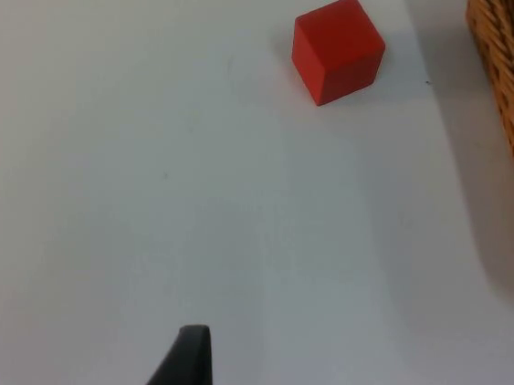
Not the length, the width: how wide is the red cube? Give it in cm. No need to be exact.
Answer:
7 cm
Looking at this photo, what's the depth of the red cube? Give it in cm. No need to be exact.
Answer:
39 cm
